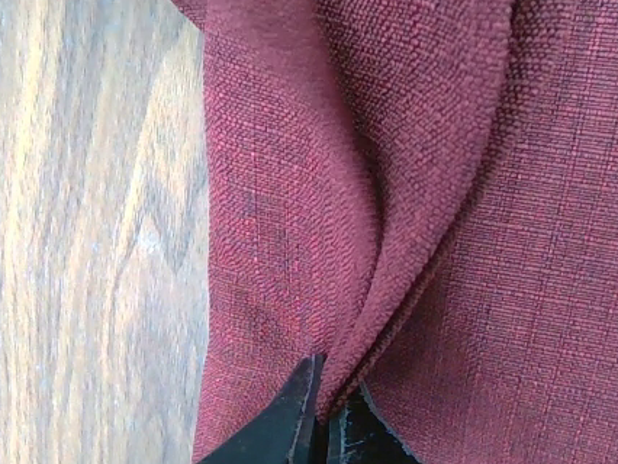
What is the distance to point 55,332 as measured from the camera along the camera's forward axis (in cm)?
18.7

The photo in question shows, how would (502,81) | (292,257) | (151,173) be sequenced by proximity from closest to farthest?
(502,81)
(292,257)
(151,173)

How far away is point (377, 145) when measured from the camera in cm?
13.0

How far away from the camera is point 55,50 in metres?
0.166

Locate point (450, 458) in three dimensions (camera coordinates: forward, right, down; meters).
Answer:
(0.140, 0.037, 0.059)

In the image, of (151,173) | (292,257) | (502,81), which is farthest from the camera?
(151,173)

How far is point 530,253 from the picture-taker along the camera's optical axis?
0.403 feet

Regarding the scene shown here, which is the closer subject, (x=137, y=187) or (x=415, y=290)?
(x=415, y=290)

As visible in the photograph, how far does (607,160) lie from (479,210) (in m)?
0.028

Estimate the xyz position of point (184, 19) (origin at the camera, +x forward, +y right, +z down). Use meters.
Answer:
(0.150, -0.031, -0.053)

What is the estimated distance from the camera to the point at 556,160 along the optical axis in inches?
4.62

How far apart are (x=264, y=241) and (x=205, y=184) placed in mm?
26

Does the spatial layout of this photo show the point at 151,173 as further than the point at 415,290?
Yes

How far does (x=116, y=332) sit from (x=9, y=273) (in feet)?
0.140

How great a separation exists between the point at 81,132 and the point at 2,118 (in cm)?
2.9

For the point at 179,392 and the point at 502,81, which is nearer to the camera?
the point at 502,81

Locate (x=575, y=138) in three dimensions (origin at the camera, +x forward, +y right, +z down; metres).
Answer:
(0.115, 0.056, -0.020)

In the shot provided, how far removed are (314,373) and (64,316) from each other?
9.6 centimetres

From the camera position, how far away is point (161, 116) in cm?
15.8

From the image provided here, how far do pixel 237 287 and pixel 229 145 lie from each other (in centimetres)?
3.6

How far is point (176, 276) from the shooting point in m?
0.165

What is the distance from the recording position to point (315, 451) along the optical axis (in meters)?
0.090

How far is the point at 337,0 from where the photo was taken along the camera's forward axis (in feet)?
0.409
